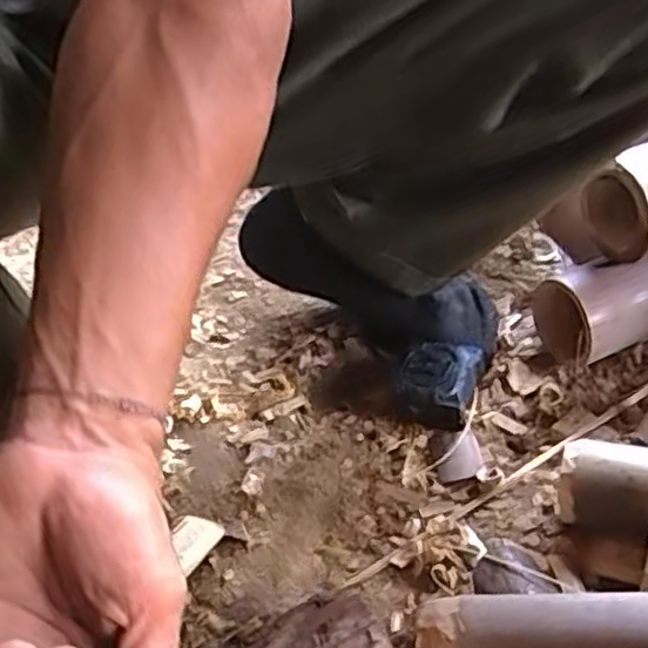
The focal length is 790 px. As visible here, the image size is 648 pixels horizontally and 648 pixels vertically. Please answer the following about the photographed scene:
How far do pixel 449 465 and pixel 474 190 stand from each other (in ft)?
0.63

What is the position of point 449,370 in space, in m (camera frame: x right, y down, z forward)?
(0.095, 0.035, 0.593)

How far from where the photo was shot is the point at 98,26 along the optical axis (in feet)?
1.19

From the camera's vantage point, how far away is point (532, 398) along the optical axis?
0.59 m

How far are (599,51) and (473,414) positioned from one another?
0.928ft

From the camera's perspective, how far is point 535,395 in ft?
1.93

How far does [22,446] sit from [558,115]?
0.32 m

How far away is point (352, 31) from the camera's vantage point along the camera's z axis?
447 millimetres

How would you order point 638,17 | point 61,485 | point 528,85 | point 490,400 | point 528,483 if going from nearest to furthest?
point 61,485 < point 638,17 < point 528,85 < point 528,483 < point 490,400

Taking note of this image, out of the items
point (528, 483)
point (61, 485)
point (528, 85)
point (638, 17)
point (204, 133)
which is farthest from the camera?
point (528, 483)

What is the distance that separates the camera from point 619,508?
0.47 meters

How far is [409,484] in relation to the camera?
55.4cm

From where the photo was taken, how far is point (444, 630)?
1.367 feet

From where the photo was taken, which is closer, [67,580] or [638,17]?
[67,580]

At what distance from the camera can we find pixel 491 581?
47.1 centimetres

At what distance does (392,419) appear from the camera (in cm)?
60.6

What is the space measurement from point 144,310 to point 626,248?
366 millimetres

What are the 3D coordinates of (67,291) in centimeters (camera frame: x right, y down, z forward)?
(-9.7, -1.0, 33.5)

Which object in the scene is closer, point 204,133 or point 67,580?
point 67,580

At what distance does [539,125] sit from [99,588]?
0.33 meters

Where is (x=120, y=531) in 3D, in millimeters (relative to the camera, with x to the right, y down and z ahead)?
(-74, 78, 301)

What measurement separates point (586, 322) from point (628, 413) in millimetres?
83

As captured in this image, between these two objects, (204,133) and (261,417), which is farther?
(261,417)
